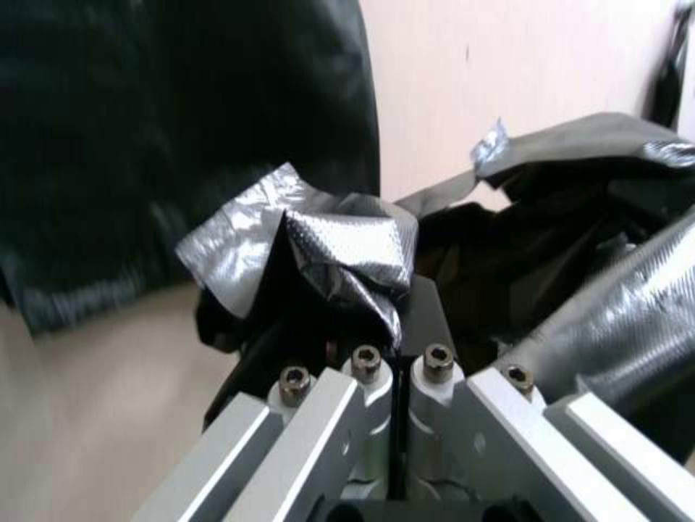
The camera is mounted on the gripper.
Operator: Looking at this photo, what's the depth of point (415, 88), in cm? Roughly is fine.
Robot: Depth: 49 centimeters.
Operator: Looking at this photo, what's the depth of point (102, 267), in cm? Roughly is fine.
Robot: Approximately 27 centimeters.
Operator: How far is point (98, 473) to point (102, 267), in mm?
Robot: Roughly 176 millimeters in a straight line.
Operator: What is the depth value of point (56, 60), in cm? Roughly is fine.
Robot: Somewhere near 22 centimeters.
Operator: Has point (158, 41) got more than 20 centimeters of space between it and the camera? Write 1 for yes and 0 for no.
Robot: 1
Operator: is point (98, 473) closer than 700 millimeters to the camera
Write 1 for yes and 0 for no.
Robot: 1
